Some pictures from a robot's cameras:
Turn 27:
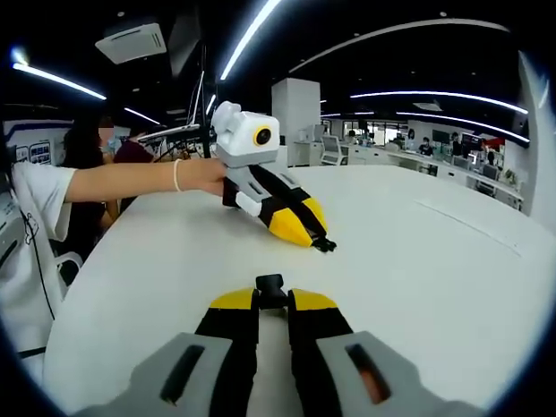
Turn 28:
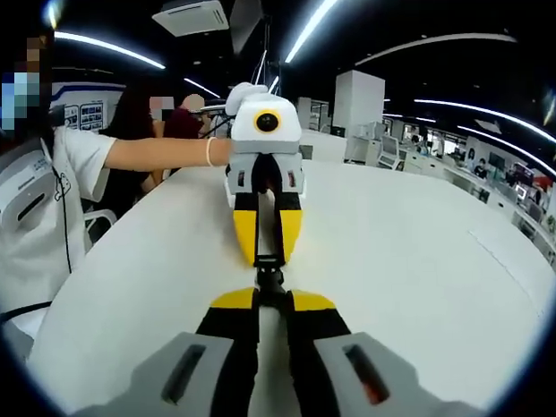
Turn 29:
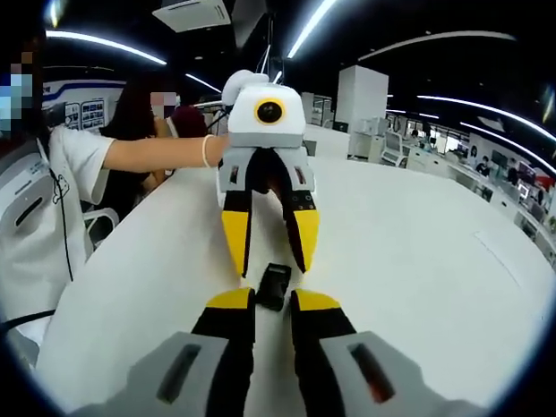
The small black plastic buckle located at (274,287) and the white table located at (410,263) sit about 15.1 cm from each other.
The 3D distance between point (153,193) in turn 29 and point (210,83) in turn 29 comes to 586.8 cm.
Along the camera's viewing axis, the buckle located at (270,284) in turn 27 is 11.6 cm out.
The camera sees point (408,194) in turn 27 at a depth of 39.4 cm.
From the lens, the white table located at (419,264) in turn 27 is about 15.6 cm away.
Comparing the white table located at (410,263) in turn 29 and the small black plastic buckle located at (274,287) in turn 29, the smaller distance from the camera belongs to the small black plastic buckle.
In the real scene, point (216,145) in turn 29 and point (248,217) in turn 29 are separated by 17.1 cm, point to point.
